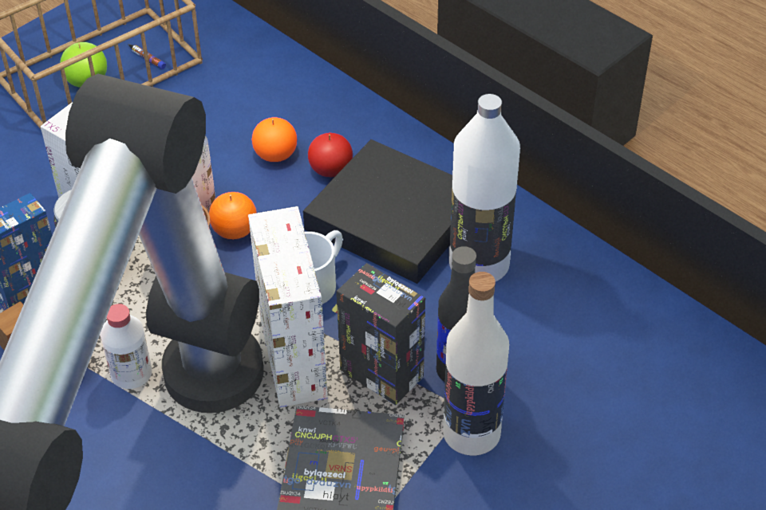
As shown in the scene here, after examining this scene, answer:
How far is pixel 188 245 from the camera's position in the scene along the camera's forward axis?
1.62m

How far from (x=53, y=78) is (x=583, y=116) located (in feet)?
3.89

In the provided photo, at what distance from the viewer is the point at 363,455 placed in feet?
5.92

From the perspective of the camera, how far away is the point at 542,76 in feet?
9.94

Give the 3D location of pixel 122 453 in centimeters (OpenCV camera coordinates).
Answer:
(-33.9, 25.8, 183.0)

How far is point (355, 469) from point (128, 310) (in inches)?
14.16

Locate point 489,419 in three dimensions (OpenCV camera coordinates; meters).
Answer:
(0.134, 0.207, 1.771)

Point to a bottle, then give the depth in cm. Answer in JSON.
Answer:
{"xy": [485, 188], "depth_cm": 187.3}

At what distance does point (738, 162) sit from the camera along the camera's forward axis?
3.15m

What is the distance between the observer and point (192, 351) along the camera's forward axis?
5.964 ft

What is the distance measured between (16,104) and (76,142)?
0.89m

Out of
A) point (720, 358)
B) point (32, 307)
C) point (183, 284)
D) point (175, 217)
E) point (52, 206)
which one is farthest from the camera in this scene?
point (52, 206)

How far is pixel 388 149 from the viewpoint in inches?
84.52

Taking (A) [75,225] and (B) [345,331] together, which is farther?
(B) [345,331]

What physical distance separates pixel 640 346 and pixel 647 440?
0.16 metres

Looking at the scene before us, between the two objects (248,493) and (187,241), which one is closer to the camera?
(187,241)

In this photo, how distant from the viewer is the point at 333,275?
78.13 inches

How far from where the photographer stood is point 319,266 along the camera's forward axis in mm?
2034
